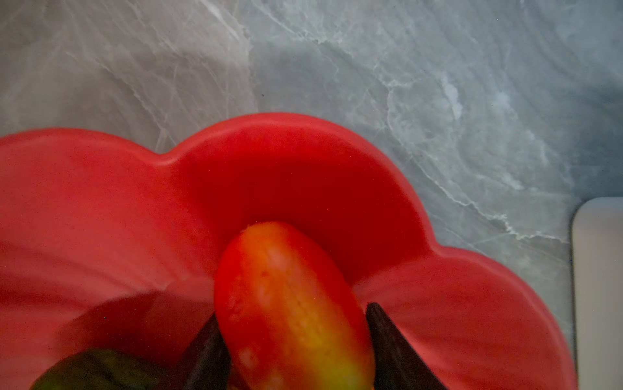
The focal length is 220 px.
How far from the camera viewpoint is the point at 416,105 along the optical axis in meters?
0.125

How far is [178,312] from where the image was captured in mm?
104

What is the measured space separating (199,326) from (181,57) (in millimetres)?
128

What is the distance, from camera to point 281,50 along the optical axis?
12.0 centimetres

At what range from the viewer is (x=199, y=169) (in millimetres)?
70

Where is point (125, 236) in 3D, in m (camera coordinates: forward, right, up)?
(0.080, -0.066, -0.016)

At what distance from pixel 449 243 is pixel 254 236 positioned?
0.363 ft

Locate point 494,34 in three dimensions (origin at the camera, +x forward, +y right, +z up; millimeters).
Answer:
(130, 114, 86)

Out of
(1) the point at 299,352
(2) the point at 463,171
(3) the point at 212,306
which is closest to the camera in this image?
(1) the point at 299,352

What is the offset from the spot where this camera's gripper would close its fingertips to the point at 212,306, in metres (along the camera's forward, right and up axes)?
(0.011, -0.043, -0.002)

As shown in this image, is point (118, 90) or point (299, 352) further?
point (118, 90)

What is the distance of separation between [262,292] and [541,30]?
20.8 centimetres

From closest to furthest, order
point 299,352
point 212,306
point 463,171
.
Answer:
1. point 299,352
2. point 212,306
3. point 463,171

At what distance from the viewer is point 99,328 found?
95 mm

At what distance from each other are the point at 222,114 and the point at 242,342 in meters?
0.098

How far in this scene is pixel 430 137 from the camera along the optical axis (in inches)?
4.90

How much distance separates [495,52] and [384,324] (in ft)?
0.515

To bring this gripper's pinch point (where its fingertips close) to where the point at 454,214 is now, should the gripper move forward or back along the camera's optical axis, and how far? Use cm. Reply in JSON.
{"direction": "forward", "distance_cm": 3.0}

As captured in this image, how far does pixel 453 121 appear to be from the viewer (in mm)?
126

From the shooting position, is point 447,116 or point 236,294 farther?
point 447,116

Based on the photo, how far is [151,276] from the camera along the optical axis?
0.096 meters

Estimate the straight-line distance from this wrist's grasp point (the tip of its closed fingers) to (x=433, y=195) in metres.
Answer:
0.093

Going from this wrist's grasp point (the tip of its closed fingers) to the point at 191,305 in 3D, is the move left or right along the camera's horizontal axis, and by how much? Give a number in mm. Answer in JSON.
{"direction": "left", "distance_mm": 53}

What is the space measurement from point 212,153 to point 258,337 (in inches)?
2.15

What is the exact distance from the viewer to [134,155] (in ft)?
0.206

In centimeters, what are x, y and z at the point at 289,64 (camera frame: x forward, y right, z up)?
(12.0, -0.8, 6.4)

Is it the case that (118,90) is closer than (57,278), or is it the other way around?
(57,278)
